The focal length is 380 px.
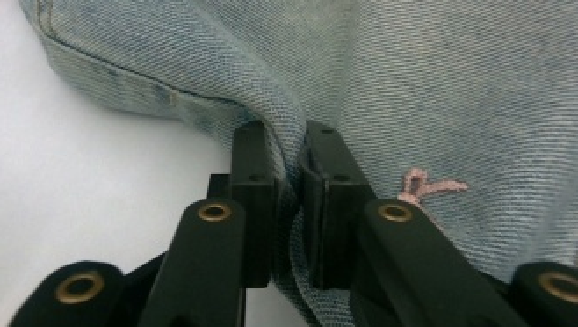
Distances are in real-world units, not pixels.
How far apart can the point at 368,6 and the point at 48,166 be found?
0.131 meters

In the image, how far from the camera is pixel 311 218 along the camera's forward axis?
0.089 m

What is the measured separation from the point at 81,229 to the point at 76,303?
0.075m

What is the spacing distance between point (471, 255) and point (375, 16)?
3.36 inches

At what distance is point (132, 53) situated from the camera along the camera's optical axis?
0.117 meters

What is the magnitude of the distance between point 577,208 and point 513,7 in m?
0.069

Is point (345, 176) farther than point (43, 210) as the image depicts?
No

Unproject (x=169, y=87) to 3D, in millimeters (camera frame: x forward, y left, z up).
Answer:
(117, 37, 24)

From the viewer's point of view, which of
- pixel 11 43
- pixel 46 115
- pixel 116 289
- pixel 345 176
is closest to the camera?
pixel 116 289

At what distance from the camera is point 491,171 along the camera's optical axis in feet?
0.343

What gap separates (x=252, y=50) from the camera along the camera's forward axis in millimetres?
135

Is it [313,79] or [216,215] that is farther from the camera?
[313,79]

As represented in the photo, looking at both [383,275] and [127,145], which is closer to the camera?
[383,275]

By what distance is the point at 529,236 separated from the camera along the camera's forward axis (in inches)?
3.75

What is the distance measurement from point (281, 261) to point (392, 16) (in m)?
0.092

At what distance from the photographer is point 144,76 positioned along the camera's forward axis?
0.389ft

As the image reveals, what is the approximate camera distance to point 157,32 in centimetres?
11.7

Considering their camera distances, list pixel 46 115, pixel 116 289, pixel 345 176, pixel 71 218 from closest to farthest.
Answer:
1. pixel 116 289
2. pixel 345 176
3. pixel 71 218
4. pixel 46 115

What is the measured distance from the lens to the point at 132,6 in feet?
0.404

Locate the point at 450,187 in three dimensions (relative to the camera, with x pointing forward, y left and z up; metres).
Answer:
(0.105, -0.043, -0.006)

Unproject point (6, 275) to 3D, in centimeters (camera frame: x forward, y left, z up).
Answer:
(11.6, 9.3, -3.7)

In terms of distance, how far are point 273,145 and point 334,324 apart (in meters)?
0.048

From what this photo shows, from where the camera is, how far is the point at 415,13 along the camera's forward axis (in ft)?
0.439
